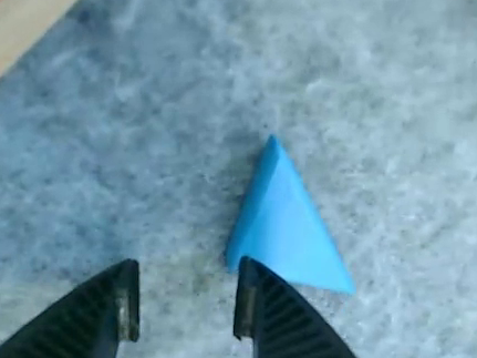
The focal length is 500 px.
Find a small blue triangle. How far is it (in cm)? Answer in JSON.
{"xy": [280, 232], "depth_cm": 9.8}
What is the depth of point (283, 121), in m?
0.09
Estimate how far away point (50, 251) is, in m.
0.10
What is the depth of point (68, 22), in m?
0.08
